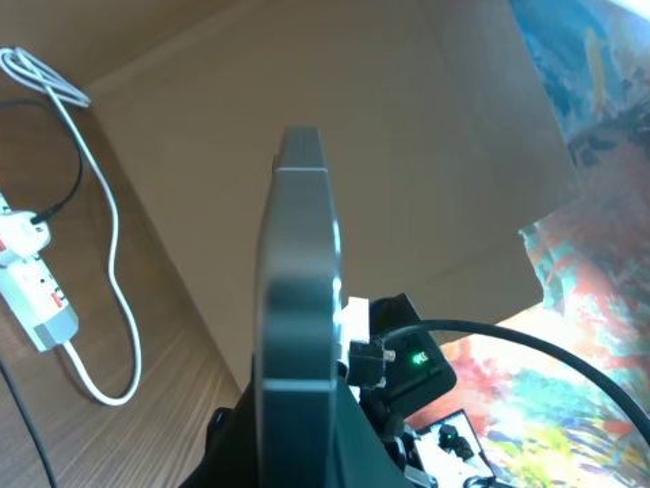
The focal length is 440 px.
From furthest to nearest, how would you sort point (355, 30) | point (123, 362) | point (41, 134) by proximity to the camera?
point (355, 30)
point (41, 134)
point (123, 362)

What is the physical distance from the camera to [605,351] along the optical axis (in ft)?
7.505

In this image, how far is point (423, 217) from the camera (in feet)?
2.764

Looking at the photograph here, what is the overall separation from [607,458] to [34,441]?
2.933 m

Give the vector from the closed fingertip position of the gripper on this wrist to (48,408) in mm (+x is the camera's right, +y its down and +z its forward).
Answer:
(-281, 138, 339)

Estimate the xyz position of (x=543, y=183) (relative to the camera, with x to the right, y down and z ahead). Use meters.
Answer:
(0.397, -0.110, 0.825)

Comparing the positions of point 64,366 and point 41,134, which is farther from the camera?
point 41,134

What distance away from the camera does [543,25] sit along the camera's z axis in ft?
6.914

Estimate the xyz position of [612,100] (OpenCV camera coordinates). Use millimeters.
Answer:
(1334, -665, 2118)

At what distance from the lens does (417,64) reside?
31.12 inches

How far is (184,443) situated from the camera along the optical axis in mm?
644

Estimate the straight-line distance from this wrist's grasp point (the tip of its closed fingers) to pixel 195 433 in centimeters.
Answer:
68.0

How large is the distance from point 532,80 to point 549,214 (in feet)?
0.794

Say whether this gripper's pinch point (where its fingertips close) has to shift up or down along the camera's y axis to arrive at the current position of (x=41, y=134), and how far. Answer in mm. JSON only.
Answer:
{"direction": "up", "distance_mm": 197}

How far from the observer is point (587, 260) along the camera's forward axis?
221.0 cm

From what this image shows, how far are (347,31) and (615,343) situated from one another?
7.314 ft

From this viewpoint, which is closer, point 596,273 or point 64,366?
point 64,366

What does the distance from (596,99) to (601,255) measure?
29.03 inches

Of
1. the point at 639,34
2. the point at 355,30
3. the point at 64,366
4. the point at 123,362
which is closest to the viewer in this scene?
the point at 64,366

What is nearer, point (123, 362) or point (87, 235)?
point (123, 362)

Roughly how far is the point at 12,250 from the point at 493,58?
782 millimetres

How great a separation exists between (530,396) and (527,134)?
2.068m

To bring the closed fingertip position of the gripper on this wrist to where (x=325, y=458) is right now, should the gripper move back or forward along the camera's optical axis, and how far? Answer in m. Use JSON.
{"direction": "back", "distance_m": 0.034}

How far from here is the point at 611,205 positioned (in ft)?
7.091

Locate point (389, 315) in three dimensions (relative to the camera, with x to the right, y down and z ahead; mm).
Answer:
(41, 46, 289)

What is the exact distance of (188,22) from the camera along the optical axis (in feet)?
2.537

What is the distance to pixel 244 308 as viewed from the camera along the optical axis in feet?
2.964
